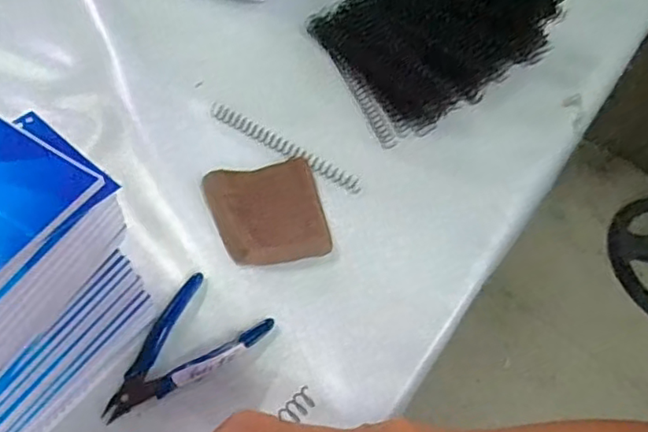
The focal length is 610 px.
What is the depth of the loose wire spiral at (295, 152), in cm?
52.1
